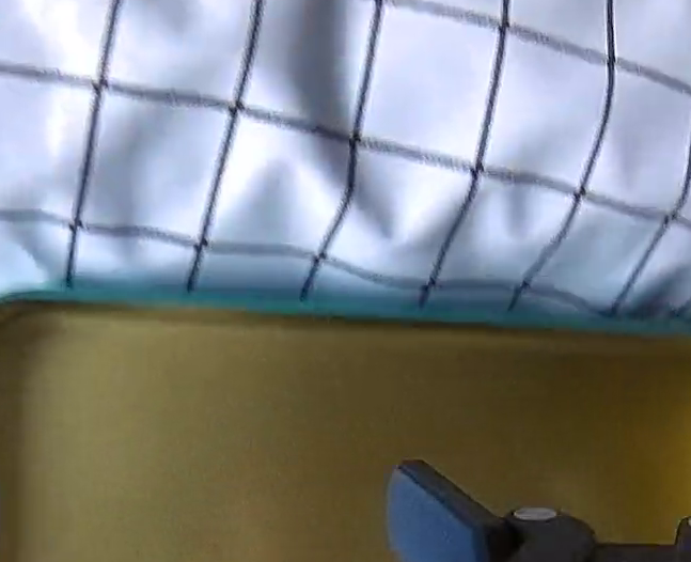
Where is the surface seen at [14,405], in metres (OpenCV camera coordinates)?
(-0.093, 0.036, 0.211)

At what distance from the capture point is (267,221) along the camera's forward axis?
7.88 inches

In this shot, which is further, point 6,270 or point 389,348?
point 389,348

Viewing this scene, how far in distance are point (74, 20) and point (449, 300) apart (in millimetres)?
126

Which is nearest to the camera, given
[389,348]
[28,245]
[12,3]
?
[12,3]

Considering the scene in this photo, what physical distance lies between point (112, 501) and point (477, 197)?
0.13 meters

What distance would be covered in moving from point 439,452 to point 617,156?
3.98 inches

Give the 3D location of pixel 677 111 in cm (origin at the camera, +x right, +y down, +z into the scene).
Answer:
(9.7, -4.7, 21.2)

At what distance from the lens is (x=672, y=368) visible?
252mm

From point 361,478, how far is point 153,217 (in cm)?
10.0

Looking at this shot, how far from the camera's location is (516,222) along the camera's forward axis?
0.700ft

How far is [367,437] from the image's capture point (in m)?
0.23

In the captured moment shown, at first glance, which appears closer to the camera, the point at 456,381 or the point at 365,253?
the point at 365,253

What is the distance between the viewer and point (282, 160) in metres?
0.19

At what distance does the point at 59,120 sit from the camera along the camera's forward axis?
0.573 feet

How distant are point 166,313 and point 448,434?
0.09 m

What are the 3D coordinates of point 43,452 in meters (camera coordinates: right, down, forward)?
(-0.086, 0.050, 0.214)

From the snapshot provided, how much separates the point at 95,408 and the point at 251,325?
51 mm

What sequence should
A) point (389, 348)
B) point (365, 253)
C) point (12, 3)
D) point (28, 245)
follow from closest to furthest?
point (12, 3) < point (28, 245) < point (365, 253) < point (389, 348)

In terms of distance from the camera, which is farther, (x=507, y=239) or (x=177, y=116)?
(x=507, y=239)

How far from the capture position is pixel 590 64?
8.08 inches

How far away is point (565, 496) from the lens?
0.25 m

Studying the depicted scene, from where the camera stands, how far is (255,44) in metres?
0.18
